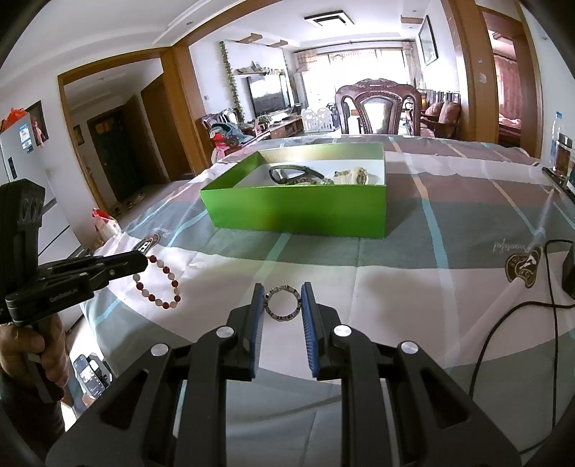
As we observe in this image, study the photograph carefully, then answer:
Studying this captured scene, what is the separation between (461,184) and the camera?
0.328 metres

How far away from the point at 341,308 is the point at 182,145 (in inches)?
145.87

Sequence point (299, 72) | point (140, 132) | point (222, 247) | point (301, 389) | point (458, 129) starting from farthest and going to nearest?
point (299, 72), point (140, 132), point (458, 129), point (222, 247), point (301, 389)

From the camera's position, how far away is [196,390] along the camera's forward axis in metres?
0.047

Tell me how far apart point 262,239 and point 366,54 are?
620.6 centimetres

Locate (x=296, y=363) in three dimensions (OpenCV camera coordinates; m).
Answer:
(0.010, 0.108, 0.162)

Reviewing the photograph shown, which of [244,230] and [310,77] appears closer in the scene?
[244,230]

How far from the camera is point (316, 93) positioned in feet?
16.721

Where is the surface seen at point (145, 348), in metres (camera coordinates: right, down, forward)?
(-0.159, 0.131, 0.190)

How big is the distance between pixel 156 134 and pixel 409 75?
5.976 metres

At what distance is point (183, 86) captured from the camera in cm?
248.8

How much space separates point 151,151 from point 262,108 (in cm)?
250.4

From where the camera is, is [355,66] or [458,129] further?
[355,66]

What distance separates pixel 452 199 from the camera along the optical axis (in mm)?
297

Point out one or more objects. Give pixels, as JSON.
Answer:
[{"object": "black cable", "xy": [496, 327]}]

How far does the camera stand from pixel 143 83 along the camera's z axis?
2729 mm

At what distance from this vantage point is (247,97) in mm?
3765

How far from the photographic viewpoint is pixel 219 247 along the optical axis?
32.2 centimetres
